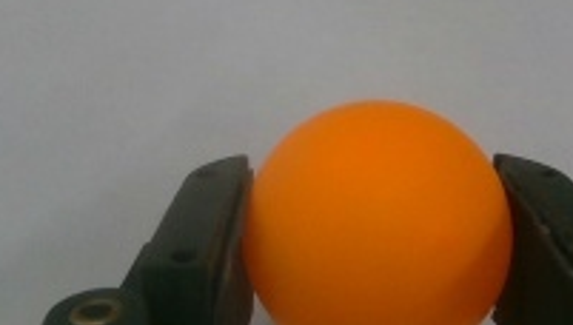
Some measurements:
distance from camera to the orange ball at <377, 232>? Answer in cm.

about 6.8 centimeters

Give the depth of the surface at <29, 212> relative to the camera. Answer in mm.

about 141 millimeters

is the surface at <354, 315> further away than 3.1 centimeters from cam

yes

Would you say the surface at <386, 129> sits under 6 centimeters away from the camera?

no

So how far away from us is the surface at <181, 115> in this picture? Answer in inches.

about 6.3 inches

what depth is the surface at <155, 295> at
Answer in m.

about 0.070 meters

